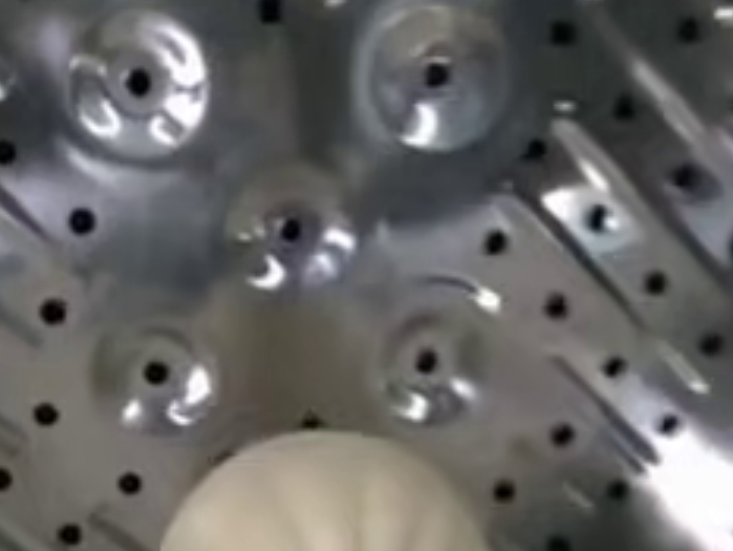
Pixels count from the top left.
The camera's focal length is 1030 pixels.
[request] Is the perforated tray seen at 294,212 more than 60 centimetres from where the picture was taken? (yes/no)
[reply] no
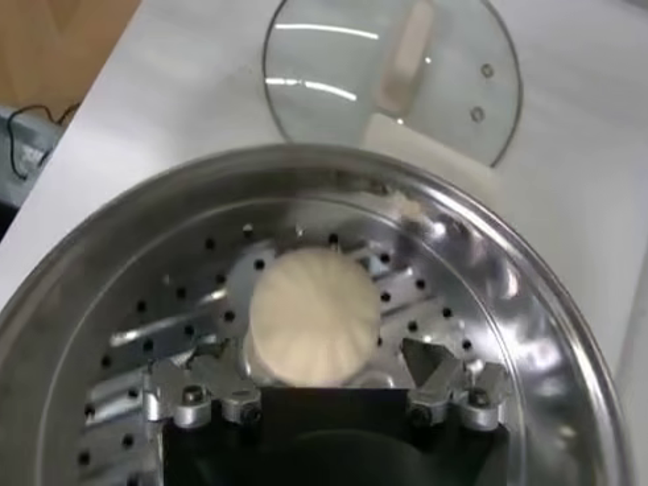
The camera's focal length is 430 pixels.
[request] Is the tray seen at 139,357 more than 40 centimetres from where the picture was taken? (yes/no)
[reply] no
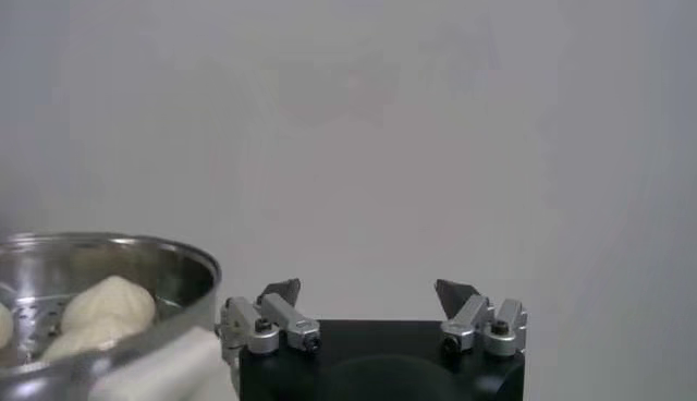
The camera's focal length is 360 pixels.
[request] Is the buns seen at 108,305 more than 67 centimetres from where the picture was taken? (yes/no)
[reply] no
